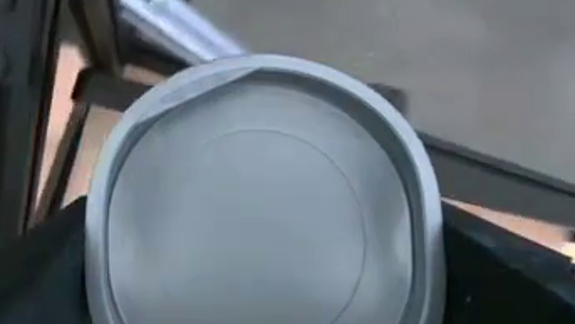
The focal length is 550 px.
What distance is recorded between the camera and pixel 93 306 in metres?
0.088

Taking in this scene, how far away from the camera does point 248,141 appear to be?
10.3 centimetres

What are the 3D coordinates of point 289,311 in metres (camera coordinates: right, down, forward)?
(0.000, 0.027, 0.102)

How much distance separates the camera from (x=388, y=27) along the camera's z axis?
1.317m

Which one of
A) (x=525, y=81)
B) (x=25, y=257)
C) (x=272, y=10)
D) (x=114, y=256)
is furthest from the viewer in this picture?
(x=525, y=81)

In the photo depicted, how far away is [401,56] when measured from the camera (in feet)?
4.331

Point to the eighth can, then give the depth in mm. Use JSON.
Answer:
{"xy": [260, 230], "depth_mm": 102}

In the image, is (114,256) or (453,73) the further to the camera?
(453,73)

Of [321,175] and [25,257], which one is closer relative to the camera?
[25,257]

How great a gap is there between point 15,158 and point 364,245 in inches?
4.32

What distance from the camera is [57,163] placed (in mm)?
299

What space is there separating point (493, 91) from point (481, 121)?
0.271 ft

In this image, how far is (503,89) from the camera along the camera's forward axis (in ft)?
4.534

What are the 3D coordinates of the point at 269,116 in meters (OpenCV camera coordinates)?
(-0.004, -0.009, 0.104)

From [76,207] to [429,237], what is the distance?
6.2 cm

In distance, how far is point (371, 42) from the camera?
130.3 centimetres

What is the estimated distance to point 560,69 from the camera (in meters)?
1.426

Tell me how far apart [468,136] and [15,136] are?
50.97 inches
